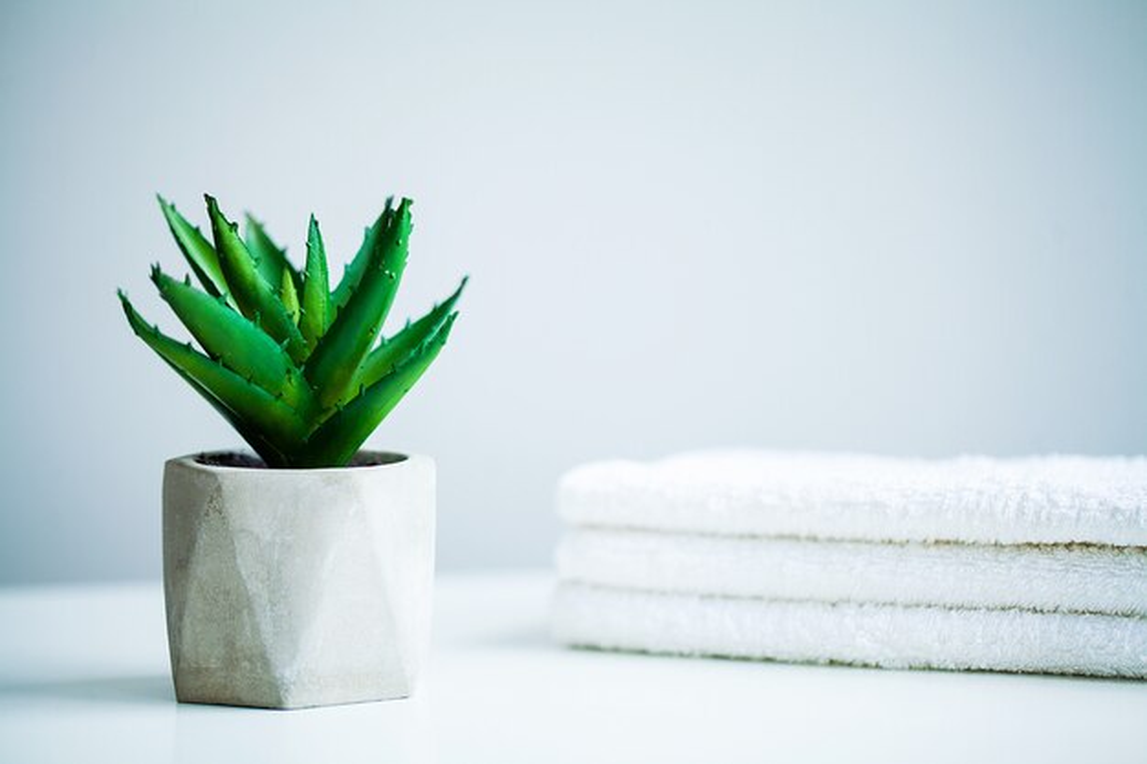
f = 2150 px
- how wide would u say the aloe-like plant located at [295, 336] is
Reply in plain English.
- 9.6 cm wide.
- Find the true width of the concrete planter. Reply in plain English.
- I'd say 8.2 cm.
- How far off is the aloe-like plant located at [295, 336] from whoever took this picture? Reply in plain English.
- I'd say 66.8 cm.
- For this image, determine the depth of the green leaf located at [361, 314]. Reply in plain English.
- The camera is 65.6 cm from the green leaf located at [361, 314].
- How far into the scene is the concrete planter, counting from the camera? Reply in plain English.
- Roughly 64.8 cm.
- Tell me how far into the scene the pot rim sits, measured from the camera. Reply in plain English.
- Estimated at 65.1 cm.
- how long is the potted plant located at [306, 490]
Reply in plain English.
- 14.8 cm, roughly.
